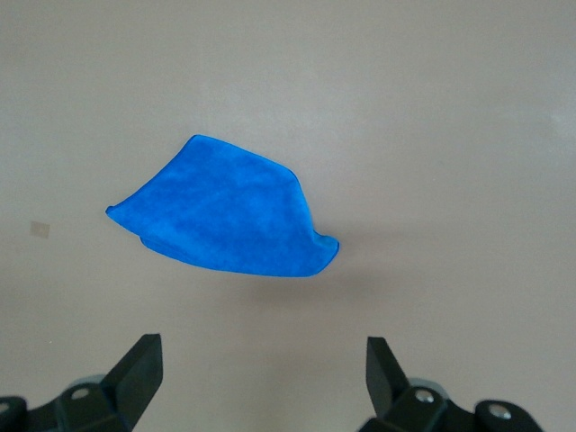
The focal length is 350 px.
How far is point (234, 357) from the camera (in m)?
0.59
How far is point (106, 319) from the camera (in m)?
0.58
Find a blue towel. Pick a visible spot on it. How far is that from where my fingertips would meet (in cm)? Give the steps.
Where the fingertips would meet: at (267, 344), depth ≈ 16.4 cm
Blue towel: at (222, 207), depth ≈ 55.8 cm
Ahead = object depth − fingertip depth = 55.8 − 16.4 = 39.4 cm
Right of the fingertips ≈ -9.7 cm
Down from the fingertips ≈ -7.6 cm
Straight-line distance = √(ahead² + right² + down²) = √(39.4² + (-9.7)² + (-7.6)²) = 41.3 cm
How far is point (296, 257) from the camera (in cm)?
56.5
